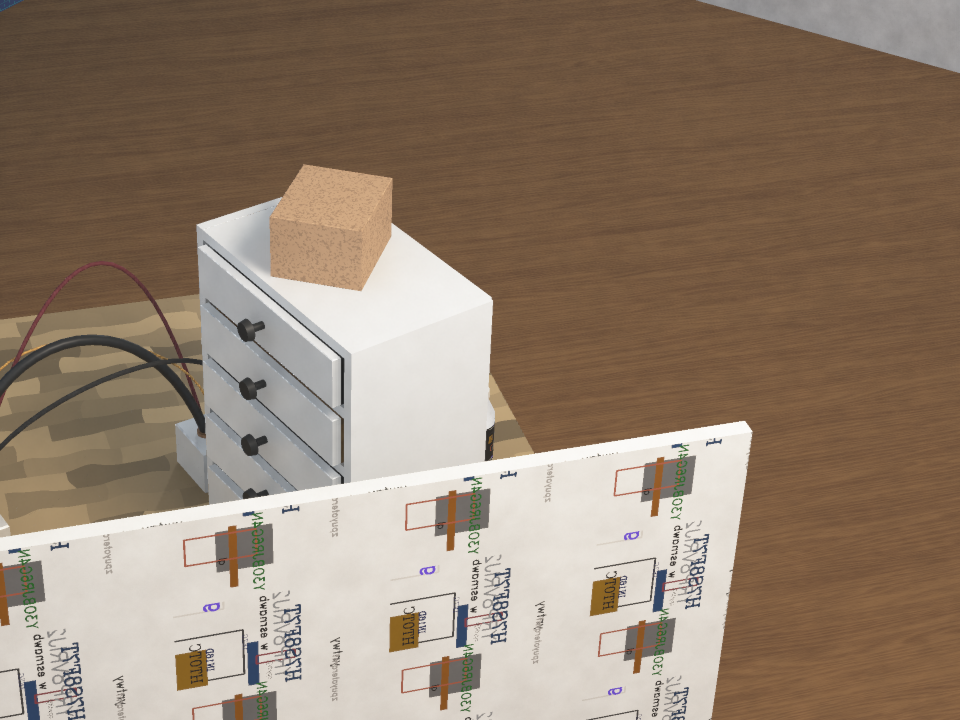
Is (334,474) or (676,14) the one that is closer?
(334,474)

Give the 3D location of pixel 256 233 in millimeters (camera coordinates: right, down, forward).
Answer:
(-271, -154, 2481)

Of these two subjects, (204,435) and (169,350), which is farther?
(169,350)

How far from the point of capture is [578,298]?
4.640 metres

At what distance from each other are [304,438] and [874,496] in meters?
1.950

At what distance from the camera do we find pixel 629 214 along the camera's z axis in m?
4.961

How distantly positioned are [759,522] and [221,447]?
5.410 feet

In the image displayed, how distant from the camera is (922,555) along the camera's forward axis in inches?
154.84

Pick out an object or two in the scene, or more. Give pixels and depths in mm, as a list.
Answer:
- box [331, 227]: 2343 mm

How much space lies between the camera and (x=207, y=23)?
18.847 feet

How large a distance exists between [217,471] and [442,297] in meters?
0.466

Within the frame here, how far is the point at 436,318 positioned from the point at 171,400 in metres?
0.713

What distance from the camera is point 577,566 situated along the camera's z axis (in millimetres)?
2160

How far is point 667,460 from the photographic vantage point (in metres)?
2.114

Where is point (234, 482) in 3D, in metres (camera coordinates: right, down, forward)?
(-0.318, 0.159, 2.646)

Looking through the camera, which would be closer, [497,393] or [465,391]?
[465,391]

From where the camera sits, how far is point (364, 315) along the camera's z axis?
234.1 centimetres

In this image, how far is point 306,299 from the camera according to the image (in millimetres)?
2364
